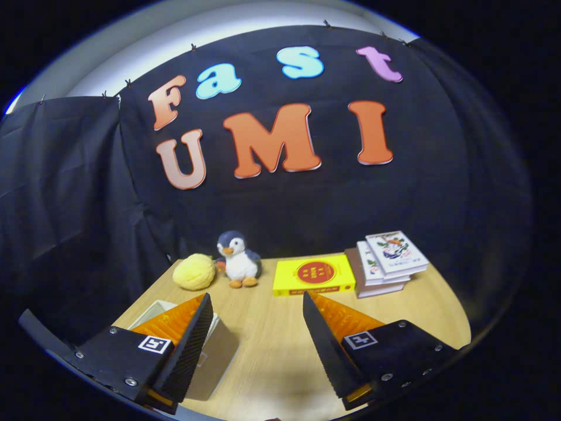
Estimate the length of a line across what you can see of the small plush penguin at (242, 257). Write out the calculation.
Actual span ≈ 12.4 cm
Edges: (224, 263), (257, 253)
Apparent span = sqrt((257 - 224)^2 + (263 - 253)^2) = 34 px
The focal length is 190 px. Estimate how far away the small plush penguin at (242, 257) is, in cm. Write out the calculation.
Distance = focal length * actual span / apparent span = 190 * 12.4 / 34 = 69.3 cm
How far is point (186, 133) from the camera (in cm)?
79.2
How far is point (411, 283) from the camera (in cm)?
41.6
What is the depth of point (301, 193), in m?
0.747
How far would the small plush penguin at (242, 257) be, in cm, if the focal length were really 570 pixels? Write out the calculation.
Distance = focal length * actual span / apparent span = 570 * 12.4 / 34 = 207.9 cm
